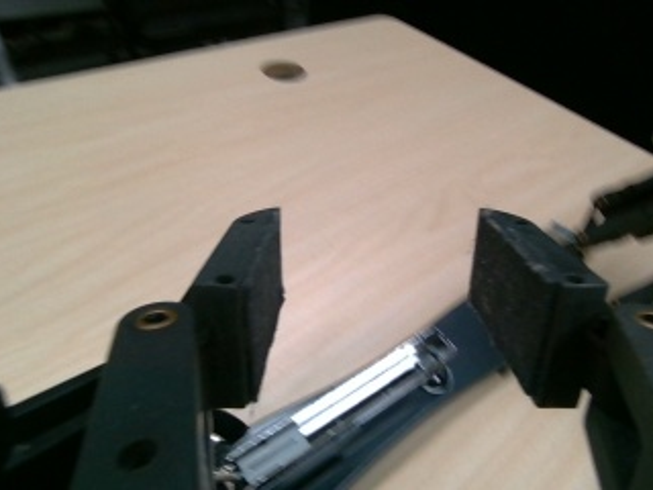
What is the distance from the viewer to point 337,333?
27.4 centimetres

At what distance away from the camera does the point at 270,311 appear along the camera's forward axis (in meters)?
0.095

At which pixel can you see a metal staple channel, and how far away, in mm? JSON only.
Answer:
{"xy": [356, 403], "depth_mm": 201}

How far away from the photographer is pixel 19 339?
0.836 ft

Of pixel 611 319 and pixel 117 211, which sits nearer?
pixel 611 319

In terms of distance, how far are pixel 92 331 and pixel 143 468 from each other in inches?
9.69

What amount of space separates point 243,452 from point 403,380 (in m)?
0.080

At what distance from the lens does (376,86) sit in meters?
0.502

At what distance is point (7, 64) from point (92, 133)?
4.374 feet

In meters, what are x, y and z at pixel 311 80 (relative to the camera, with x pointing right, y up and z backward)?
(-0.016, 0.184, -0.497)

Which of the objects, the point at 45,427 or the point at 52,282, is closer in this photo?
the point at 45,427

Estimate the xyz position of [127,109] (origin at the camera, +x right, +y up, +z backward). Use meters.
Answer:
(-0.186, 0.128, -0.424)

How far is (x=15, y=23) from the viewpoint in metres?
1.612

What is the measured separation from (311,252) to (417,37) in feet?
1.454

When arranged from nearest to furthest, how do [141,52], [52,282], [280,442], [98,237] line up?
[280,442] < [52,282] < [98,237] < [141,52]

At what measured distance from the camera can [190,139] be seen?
400 millimetres

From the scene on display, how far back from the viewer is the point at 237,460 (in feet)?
0.584

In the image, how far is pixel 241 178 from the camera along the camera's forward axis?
0.368 meters
